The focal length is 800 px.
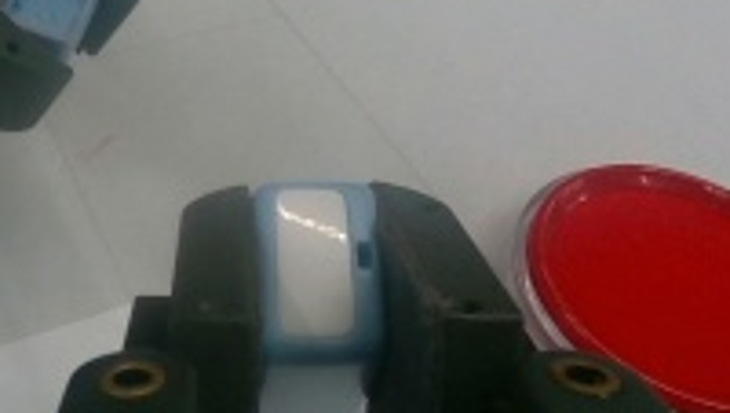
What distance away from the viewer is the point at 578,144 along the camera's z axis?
0.851ft

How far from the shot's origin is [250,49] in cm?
26.4

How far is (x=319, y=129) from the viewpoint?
24.3 centimetres

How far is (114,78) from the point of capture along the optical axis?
243 millimetres

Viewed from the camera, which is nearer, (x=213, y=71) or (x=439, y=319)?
(x=439, y=319)

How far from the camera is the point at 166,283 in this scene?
0.196 meters

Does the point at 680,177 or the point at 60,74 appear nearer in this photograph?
the point at 60,74

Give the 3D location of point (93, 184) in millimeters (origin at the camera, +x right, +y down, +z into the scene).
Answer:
(-76, -6, 213)

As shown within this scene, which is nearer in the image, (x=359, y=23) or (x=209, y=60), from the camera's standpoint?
(x=209, y=60)

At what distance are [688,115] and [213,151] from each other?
0.517 ft

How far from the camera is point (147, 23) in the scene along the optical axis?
264 mm

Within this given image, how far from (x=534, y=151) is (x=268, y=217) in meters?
0.172

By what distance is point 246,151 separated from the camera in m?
0.232

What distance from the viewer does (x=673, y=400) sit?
0.605 feet

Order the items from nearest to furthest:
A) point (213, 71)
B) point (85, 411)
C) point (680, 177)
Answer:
point (85, 411) < point (680, 177) < point (213, 71)

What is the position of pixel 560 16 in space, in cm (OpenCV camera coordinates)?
(7.0, -7.0, 30.7)

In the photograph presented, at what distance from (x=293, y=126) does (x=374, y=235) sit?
15.4 centimetres

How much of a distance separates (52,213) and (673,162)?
0.614 ft

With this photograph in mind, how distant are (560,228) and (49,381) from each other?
133 millimetres

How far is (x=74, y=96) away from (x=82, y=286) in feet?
0.237

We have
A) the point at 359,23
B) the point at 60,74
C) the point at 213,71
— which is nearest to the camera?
the point at 60,74

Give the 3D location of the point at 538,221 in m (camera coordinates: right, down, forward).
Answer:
(0.043, 0.004, 0.212)

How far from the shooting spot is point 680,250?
21.8 cm
